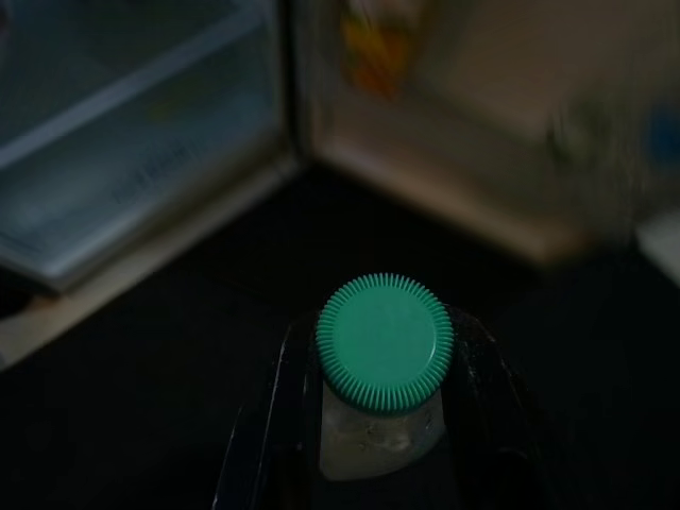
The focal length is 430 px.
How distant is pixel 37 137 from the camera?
47.9 centimetres

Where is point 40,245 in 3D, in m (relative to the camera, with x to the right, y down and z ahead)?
(-0.415, -0.007, 0.596)

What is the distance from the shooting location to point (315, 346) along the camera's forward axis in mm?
85

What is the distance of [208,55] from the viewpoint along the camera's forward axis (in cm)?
53.8

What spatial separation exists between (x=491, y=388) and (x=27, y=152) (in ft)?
1.883

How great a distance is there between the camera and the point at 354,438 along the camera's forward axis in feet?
0.356

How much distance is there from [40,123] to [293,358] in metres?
0.529

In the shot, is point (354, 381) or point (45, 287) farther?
point (45, 287)

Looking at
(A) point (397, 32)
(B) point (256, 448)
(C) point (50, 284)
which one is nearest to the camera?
(B) point (256, 448)

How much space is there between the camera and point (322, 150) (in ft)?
2.383

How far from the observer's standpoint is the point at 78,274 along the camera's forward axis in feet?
2.181

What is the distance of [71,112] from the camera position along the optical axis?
0.484m

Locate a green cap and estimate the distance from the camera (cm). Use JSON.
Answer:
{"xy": [385, 356], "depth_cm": 8.1}

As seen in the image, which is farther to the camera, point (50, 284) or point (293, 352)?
point (50, 284)

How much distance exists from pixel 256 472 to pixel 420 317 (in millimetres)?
41

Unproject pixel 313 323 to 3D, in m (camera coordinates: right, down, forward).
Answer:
(-0.005, 0.015, 0.091)

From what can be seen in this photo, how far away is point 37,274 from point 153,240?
0.169 metres

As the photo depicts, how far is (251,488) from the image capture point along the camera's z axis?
6.2cm
